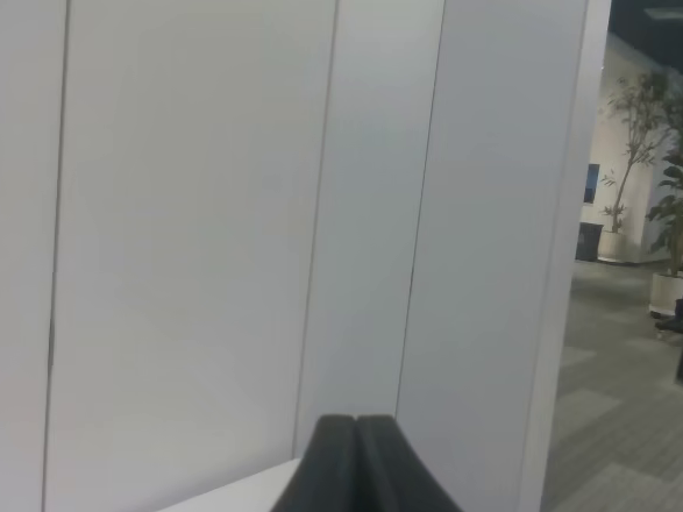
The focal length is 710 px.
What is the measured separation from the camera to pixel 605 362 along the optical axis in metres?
3.331

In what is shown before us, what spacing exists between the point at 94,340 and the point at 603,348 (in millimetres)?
3316

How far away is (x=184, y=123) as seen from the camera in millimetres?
637

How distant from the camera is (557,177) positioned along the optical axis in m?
0.948

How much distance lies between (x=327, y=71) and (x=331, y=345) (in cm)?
32.1

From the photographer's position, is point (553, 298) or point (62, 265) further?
point (553, 298)

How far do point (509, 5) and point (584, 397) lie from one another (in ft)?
7.537

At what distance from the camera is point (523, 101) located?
0.937 meters

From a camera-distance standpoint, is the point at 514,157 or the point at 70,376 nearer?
the point at 70,376

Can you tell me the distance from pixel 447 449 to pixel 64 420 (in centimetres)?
57.9

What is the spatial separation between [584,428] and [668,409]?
0.498 metres

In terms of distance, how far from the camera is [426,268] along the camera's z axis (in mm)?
970

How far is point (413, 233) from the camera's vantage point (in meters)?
0.955

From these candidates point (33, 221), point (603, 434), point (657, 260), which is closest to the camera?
point (33, 221)

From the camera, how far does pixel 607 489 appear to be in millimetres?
2195

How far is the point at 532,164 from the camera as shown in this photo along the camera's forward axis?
94.9 centimetres

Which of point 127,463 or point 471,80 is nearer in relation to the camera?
point 127,463

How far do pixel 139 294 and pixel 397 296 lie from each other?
0.408m

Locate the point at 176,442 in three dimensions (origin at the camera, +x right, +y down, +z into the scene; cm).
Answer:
(-16.2, 18.3, 69.5)

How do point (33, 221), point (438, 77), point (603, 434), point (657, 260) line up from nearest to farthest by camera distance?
point (33, 221)
point (438, 77)
point (603, 434)
point (657, 260)

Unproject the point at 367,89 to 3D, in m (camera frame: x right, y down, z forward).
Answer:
(0.030, -0.196, 0.829)

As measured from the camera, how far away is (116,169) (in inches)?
23.35

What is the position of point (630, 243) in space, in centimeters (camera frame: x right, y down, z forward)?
(227.1, -9.7, 563.9)
